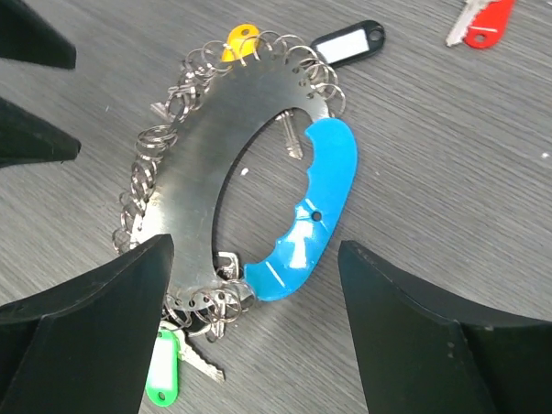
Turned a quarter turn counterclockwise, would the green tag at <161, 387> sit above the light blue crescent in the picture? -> no
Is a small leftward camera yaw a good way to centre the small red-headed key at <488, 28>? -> no
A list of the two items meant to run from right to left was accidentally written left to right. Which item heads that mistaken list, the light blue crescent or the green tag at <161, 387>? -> the green tag
